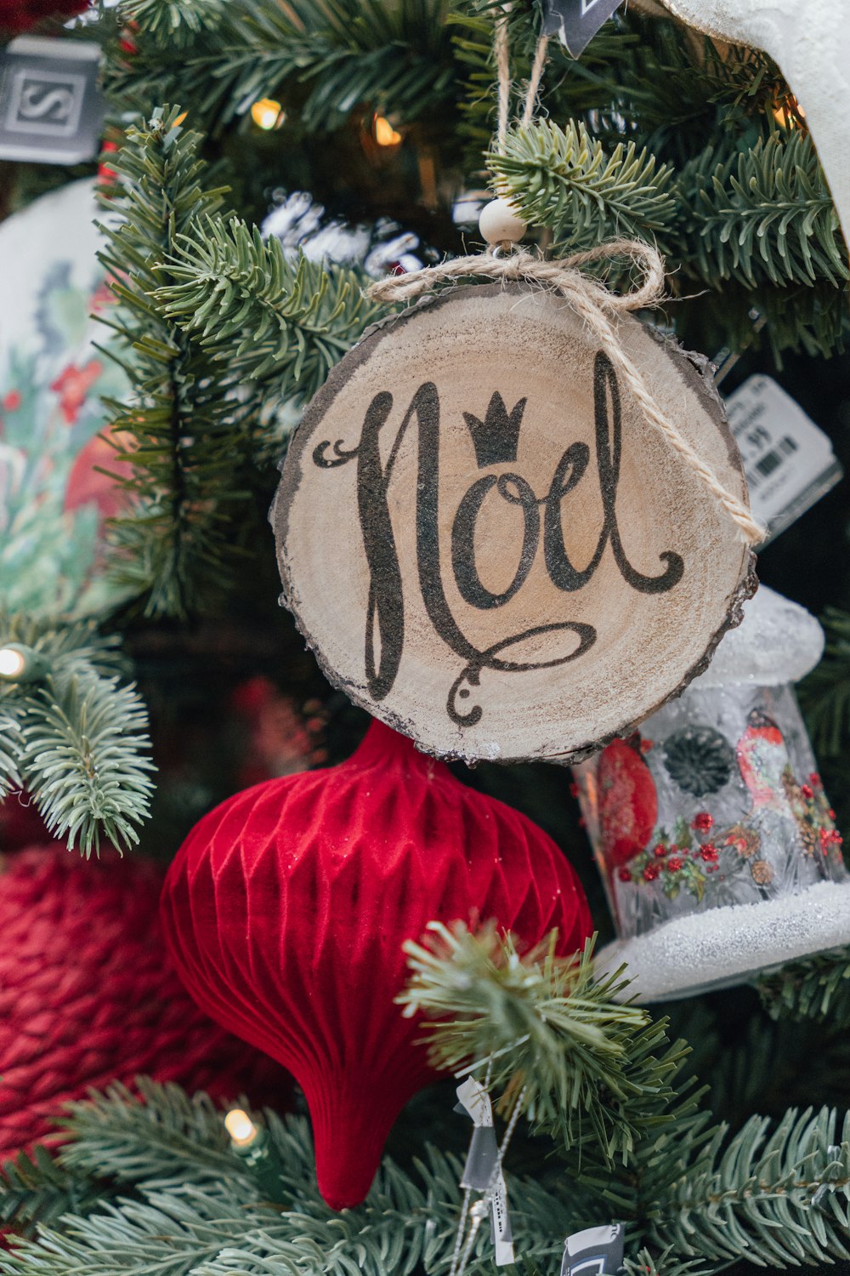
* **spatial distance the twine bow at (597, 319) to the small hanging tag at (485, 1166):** 17 cm.
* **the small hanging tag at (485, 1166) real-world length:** 4 cm.
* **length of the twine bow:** 8 cm.
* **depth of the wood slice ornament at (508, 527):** 32 cm.
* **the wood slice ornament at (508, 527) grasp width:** 9 cm.
